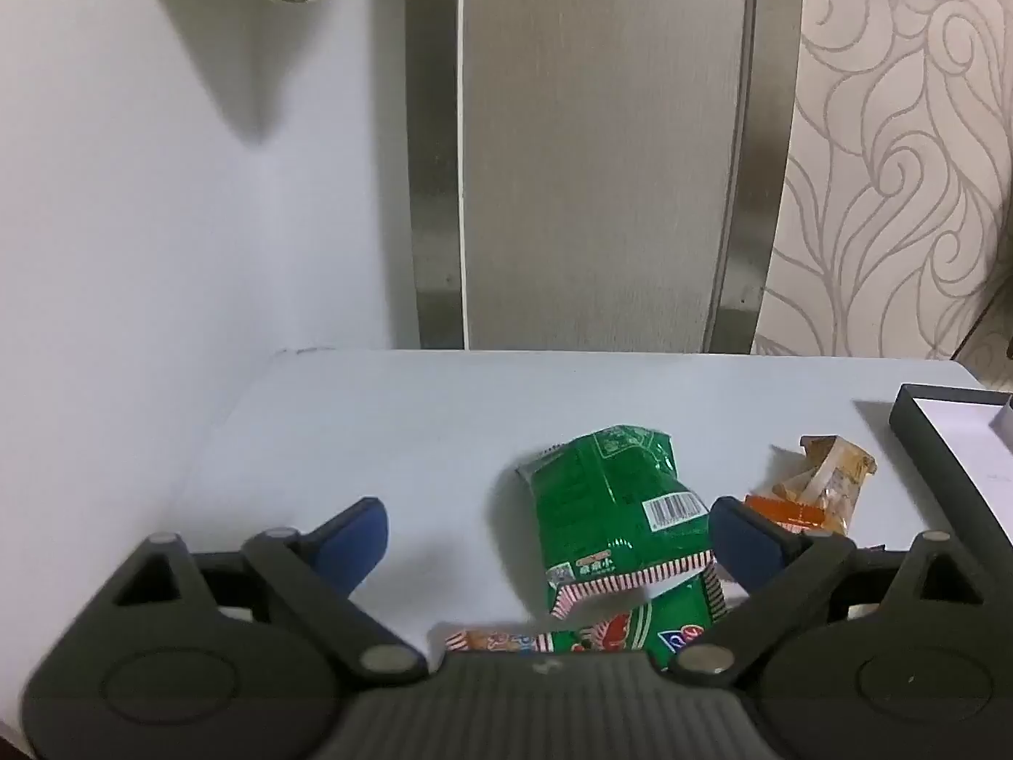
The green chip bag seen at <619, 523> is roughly 3.2 inches across.
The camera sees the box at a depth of 14.3 inches.
